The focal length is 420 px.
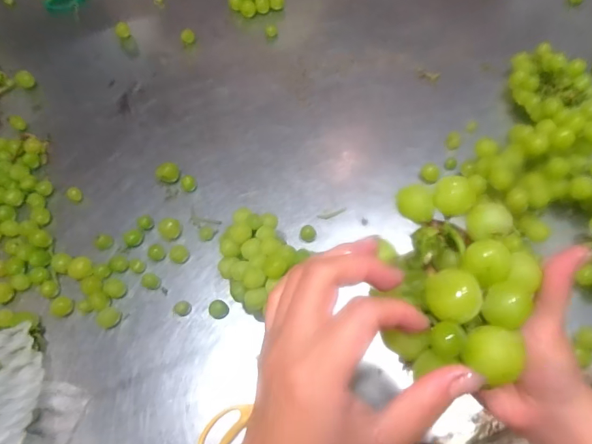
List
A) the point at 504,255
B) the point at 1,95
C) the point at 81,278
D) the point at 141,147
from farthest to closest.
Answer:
the point at 1,95, the point at 141,147, the point at 81,278, the point at 504,255

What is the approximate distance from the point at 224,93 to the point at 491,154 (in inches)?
16.41

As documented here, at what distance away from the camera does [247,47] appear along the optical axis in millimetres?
730

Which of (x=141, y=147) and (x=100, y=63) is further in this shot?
(x=100, y=63)

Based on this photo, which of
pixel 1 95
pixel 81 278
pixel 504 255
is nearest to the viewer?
pixel 504 255

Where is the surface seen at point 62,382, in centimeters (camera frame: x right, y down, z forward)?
(-27.6, 19.1, 50.7)

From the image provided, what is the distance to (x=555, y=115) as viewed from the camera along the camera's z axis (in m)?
0.532

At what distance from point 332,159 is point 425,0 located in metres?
0.377

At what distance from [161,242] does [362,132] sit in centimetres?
33.4

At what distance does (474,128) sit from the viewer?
0.626m

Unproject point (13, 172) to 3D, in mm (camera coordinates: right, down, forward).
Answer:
(-412, -71, 640)

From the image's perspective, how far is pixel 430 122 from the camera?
640mm

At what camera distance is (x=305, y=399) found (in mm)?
171

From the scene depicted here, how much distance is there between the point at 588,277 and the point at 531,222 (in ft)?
0.299

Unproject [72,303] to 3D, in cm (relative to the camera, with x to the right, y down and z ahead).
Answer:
(-28.5, 10.5, 55.1)

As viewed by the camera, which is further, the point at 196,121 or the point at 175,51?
the point at 175,51

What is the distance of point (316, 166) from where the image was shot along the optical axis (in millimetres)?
618

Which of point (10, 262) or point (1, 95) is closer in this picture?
point (10, 262)

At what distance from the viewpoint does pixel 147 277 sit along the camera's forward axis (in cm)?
56.4

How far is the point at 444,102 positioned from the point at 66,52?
658 millimetres

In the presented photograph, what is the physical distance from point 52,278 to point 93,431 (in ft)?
0.653

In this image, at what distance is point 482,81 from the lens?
672 mm

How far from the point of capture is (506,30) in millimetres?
792
